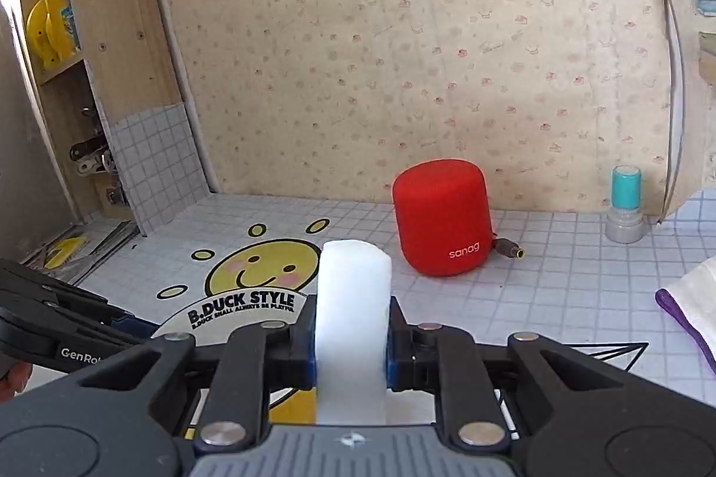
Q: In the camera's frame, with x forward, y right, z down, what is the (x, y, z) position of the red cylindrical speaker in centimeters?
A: [32.7, 6.5, 0.0]
